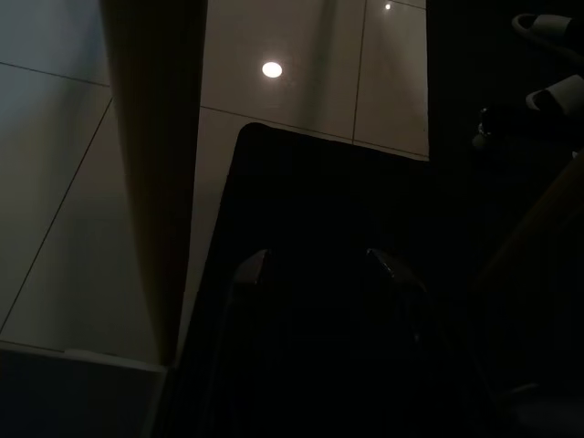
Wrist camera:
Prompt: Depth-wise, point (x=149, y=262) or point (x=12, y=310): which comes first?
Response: Point (x=149, y=262)

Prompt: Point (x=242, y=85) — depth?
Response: 0.944 metres

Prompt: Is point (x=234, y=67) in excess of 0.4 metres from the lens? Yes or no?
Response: Yes

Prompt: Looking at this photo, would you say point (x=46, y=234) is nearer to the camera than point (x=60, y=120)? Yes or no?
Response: Yes

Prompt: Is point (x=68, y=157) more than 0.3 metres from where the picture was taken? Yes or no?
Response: Yes

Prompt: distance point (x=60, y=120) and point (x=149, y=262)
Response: 0.699 metres

